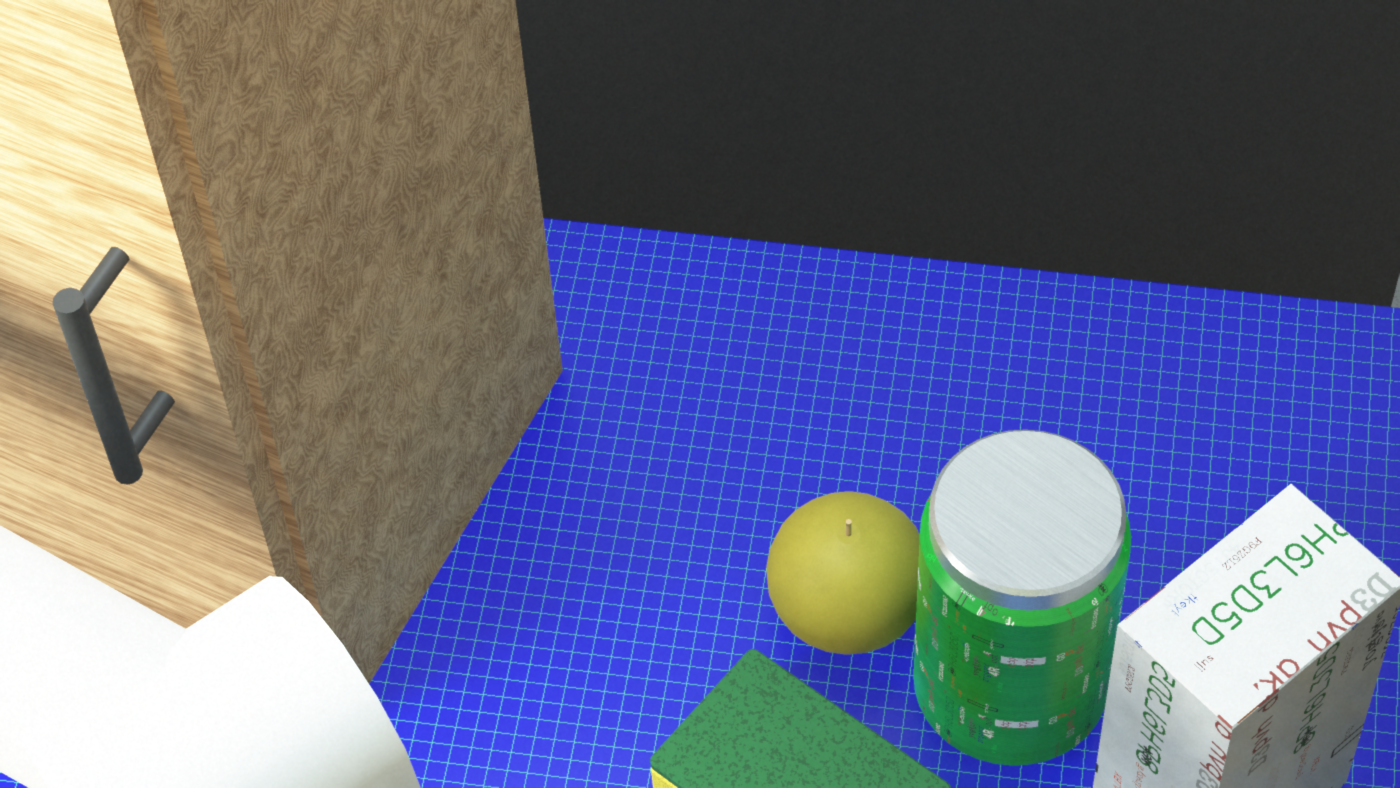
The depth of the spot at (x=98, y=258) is 1.11 m.
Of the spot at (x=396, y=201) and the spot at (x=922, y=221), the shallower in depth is the spot at (x=396, y=201).
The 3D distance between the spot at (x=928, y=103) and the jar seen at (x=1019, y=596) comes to 0.75 m.
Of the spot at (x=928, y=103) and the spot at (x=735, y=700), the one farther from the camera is the spot at (x=928, y=103).
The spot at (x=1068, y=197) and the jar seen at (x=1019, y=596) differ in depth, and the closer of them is the jar seen at (x=1019, y=596).
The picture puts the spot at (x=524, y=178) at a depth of 1.34 m.
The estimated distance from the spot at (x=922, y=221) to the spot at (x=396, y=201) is 0.86 m.
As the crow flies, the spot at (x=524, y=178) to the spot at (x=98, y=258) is 0.27 m.
